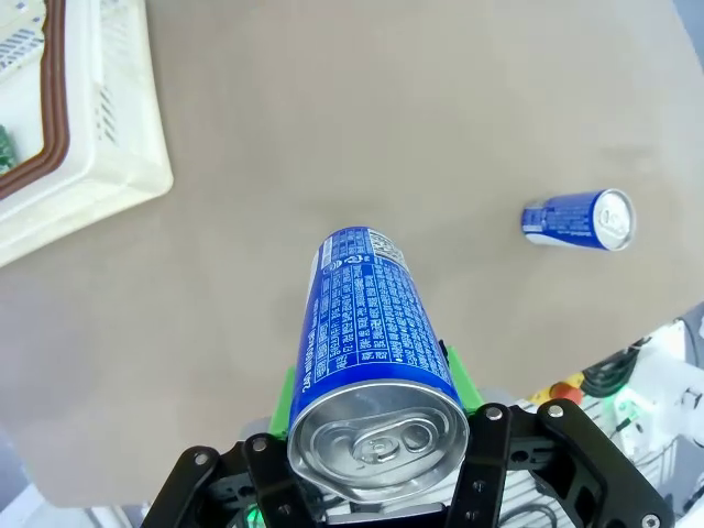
<question>By how much does the camera's distance to point x=471, y=141 exceed its distance to the blue can at pixel x=369, y=329?
(1) 0.281 m (2) 0.446 m (3) 0.177 m</question>
<answer>(1)</answer>
<question>How far would I have to move to get from point x=581, y=88 to the blue can at pixel x=369, y=329 in a straight line?
(1) 0.480 m (2) 0.294 m (3) 0.180 m (4) 0.783 m</question>
<answer>(1)</answer>
<question>Estimate the distance between the camera and point x=581, y=88.
(1) 0.214 m (2) 0.410 m</question>
<answer>(2)</answer>
<question>Tell me if point x=405, y=252 is beyond 0.63 m from the camera.
(1) No (2) Yes</question>
<answer>(1)</answer>
<question>Estimate depth: point x=612, y=182.
(1) 1.602 m (2) 1.032 m (3) 0.428 m (4) 0.665 m</question>
<answer>(3)</answer>
